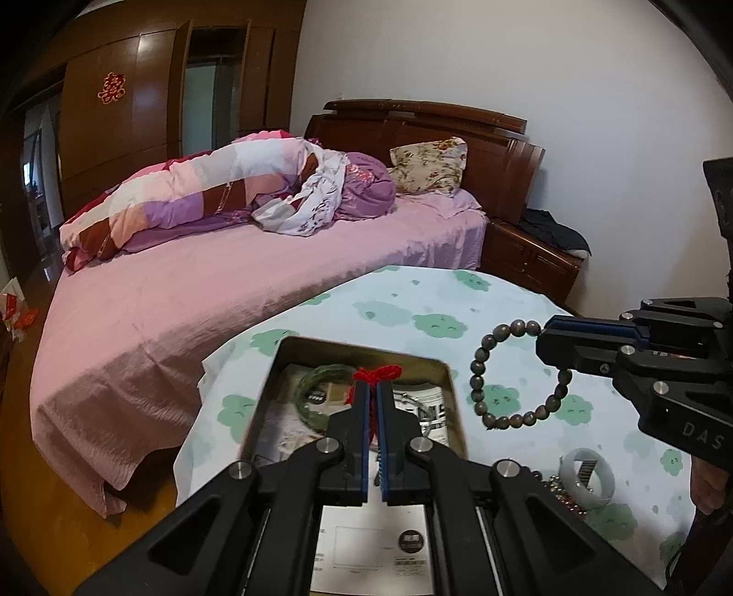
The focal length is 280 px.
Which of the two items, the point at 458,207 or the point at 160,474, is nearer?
the point at 160,474

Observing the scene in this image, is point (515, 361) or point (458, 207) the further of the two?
point (458, 207)

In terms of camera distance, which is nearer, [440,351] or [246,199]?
[440,351]

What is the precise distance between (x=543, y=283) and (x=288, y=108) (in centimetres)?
312.1

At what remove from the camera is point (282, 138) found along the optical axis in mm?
845

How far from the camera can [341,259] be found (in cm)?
76.7

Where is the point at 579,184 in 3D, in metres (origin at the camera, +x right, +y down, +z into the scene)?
(1.159, -0.727, 1.098)

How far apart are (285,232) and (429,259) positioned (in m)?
0.523

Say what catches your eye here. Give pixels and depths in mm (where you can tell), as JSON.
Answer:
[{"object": "red cord", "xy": [376, 375]}, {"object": "bead bracelet", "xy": [518, 376]}, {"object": "green bangle", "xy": [321, 390]}, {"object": "pale bangle", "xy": [588, 477]}, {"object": "open tin box", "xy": [451, 390], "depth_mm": 213}, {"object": "table", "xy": [412, 303], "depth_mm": 361}]

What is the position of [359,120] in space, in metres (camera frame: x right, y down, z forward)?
(-0.075, -1.507, 1.790)

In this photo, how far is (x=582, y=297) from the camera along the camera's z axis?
1.328 metres

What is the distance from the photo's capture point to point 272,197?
2.924ft

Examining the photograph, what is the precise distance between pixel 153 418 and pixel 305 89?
3.202m

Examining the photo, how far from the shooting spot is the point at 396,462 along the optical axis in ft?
0.238

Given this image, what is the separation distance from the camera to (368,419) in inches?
3.57

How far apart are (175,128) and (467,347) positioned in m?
2.878

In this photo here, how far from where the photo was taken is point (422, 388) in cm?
25.6

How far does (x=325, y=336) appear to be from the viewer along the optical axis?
11.71 inches
